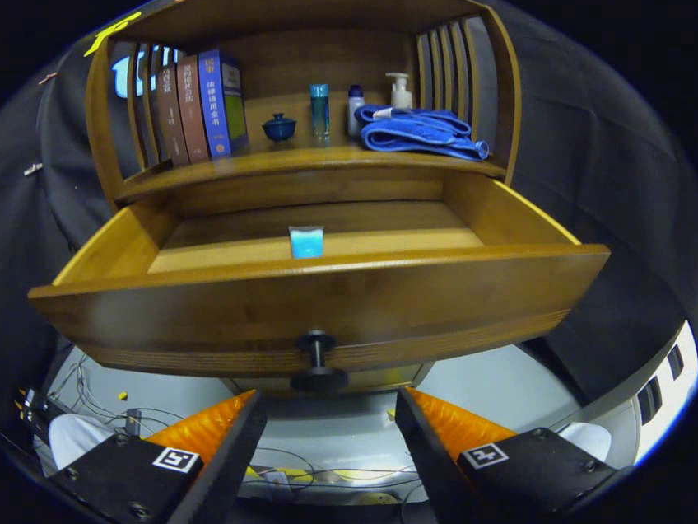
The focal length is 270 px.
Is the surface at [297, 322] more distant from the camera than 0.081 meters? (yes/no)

Yes

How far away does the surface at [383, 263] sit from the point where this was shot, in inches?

It's roughly 5.2 inches from the lens.

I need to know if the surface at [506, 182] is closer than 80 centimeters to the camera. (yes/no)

Yes

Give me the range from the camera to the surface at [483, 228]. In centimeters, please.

The depth is 35.7 centimeters.

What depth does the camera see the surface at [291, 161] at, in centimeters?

30.1 centimeters or so.

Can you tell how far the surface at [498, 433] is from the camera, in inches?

Somewhere near 2.9 inches.

